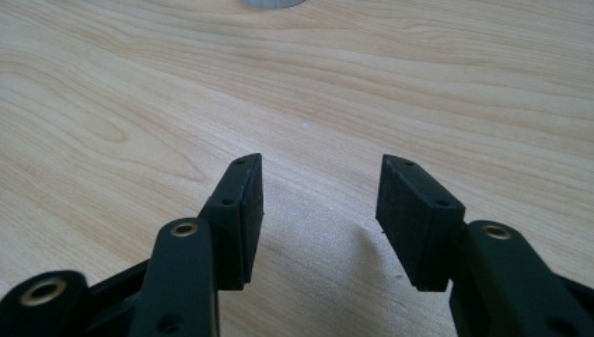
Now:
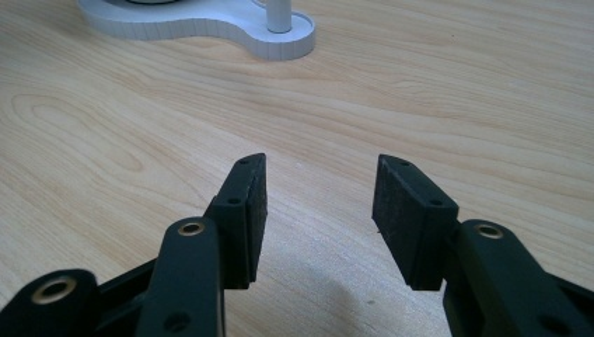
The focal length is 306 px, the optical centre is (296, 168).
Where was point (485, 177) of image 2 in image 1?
[517, 130]
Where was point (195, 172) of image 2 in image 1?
[187, 139]
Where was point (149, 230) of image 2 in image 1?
[139, 209]
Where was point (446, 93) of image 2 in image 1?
[466, 37]
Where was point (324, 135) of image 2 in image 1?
[331, 91]
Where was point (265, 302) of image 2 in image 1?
[278, 283]
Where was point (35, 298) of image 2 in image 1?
on the gripper
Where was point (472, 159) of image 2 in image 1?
[501, 110]
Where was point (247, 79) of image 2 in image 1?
[239, 31]
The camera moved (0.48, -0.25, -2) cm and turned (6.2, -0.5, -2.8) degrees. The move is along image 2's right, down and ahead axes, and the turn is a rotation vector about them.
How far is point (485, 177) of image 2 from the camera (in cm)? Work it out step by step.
Same point in image 1: (517, 130)
Lens distortion: small
With the camera's turn undone = (517, 130) rotated by (-6.2, 0.5, 2.8) degrees = (521, 174)
Parallax in x = 521 - 485 = 36 px
Pixels from centre = 521 - 296 = 225 px
Depth = (focal length * move right - pixels from centre * move ahead) / parallax = (306 * 0.48 - 225 * (-2)) / 36 = (146.88 - (-450)) / 36 = 596.88 / 36 = 16.6 cm
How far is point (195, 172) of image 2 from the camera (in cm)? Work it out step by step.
Same point in image 1: (187, 139)
Lens distortion: small
With the camera's turn undone = (187, 139) rotated by (-6.2, 0.5, 2.8) degrees = (191, 167)
Parallax in y = 167 - 172 = -5 px, too small to triangulate
Estimated depth: about 16.5 cm
